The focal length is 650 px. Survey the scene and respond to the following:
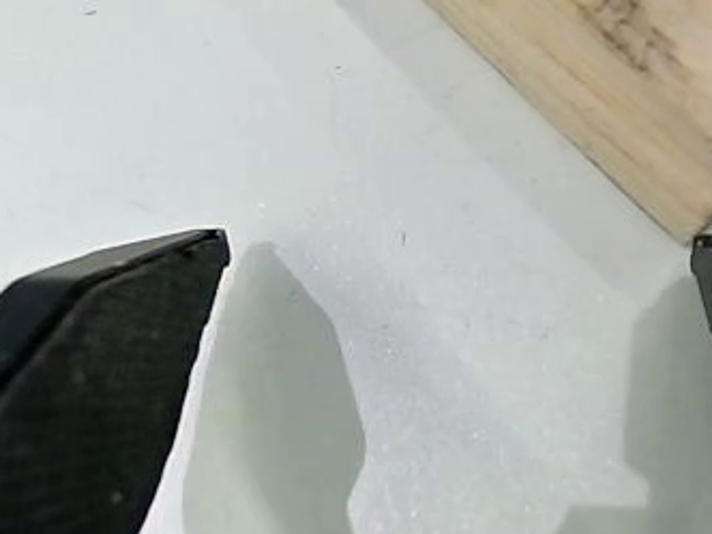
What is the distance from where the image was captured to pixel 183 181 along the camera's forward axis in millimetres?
127

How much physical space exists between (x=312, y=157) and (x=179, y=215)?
0.084 ft

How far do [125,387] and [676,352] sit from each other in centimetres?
7.8

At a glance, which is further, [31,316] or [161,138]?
[161,138]

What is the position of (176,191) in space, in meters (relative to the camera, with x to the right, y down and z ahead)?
(-0.032, -0.014, 0.126)

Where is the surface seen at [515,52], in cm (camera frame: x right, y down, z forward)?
(2.8, -3.9, 11.2)

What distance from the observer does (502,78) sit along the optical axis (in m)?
0.119

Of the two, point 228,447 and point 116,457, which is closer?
point 116,457

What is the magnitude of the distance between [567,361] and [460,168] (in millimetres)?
39

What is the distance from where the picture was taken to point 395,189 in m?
0.117

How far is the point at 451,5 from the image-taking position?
0.396 feet

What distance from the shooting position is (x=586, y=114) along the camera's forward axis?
0.341ft

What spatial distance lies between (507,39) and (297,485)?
0.083 metres

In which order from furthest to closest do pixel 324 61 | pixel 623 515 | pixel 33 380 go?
pixel 324 61
pixel 623 515
pixel 33 380

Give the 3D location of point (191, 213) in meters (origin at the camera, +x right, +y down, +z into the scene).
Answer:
(-0.029, -0.010, 0.124)

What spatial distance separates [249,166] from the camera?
12.5cm

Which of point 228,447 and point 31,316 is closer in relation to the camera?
point 31,316

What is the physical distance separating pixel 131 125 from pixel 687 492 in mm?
117

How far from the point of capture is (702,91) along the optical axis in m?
0.087

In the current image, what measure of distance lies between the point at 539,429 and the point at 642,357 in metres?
0.020

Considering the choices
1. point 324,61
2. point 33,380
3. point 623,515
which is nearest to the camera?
point 33,380

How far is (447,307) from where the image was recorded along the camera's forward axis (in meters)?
0.109

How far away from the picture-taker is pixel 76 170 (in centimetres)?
13.2
